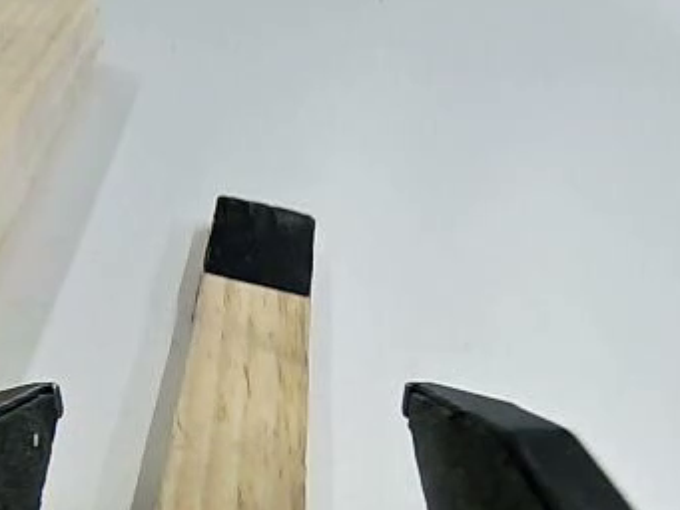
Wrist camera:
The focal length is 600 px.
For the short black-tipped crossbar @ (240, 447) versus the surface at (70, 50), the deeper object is the surface at (70, 50).
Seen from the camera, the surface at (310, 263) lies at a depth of 14 centimeters.
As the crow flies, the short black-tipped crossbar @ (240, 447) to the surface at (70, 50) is 11 centimeters.
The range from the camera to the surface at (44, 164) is 15 centimeters.
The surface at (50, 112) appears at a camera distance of 15 centimeters.
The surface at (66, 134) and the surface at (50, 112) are 2 centimeters apart.
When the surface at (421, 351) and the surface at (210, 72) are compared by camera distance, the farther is the surface at (210, 72).
